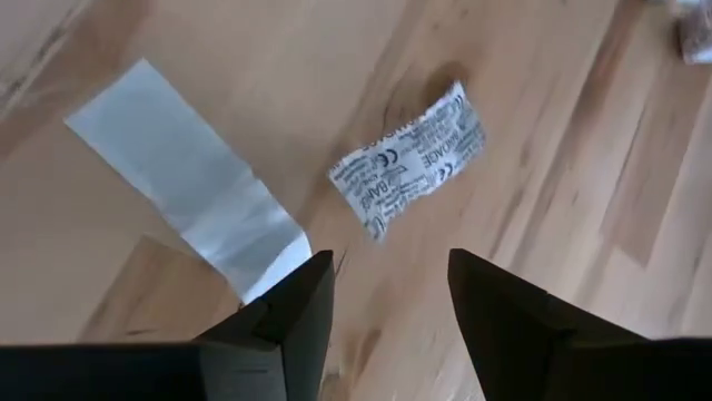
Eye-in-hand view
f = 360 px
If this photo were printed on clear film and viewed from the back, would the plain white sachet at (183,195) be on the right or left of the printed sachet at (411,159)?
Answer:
right
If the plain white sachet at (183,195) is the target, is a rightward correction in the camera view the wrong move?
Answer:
yes
